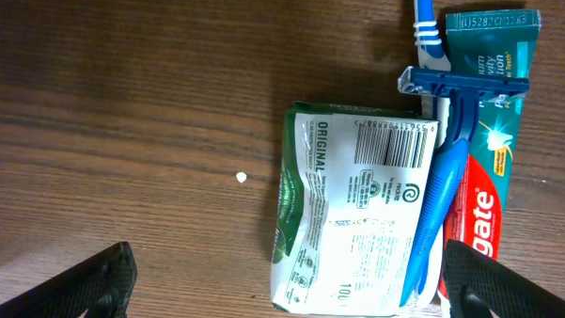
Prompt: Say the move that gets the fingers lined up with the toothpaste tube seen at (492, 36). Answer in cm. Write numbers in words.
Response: right: eight centimetres and up: six centimetres

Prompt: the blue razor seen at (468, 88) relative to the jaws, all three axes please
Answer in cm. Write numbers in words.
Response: right: seven centimetres, up: five centimetres and forward: four centimetres

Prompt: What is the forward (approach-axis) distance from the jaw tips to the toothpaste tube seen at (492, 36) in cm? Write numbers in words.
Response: five centimetres

